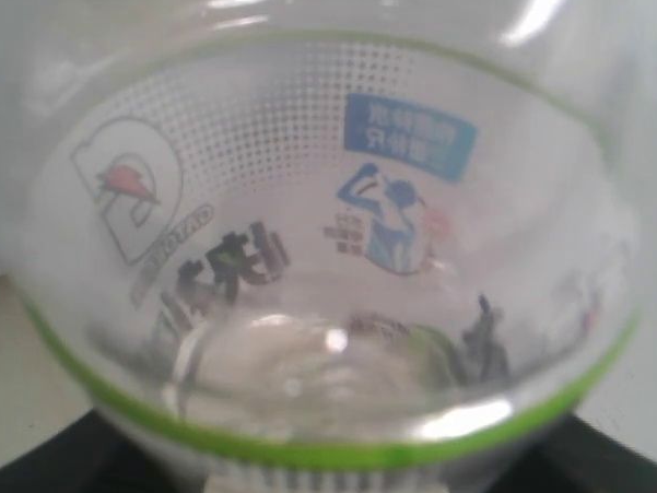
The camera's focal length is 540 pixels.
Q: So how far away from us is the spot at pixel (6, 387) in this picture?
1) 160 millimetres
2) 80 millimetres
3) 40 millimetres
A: 1
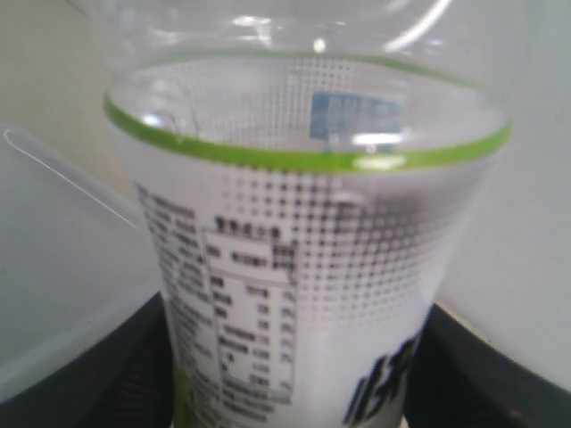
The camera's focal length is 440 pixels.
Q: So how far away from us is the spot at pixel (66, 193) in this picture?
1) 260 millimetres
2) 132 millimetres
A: 1
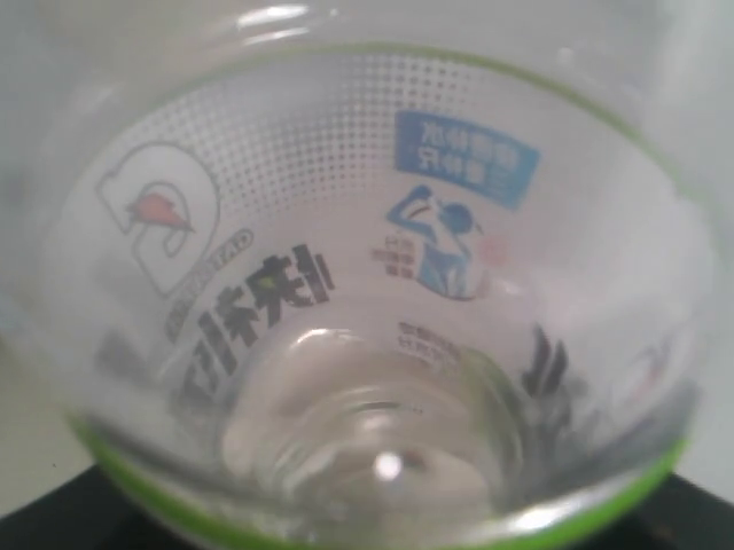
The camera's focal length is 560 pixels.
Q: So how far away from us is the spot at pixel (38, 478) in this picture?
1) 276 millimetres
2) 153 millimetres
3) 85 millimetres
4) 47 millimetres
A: 2
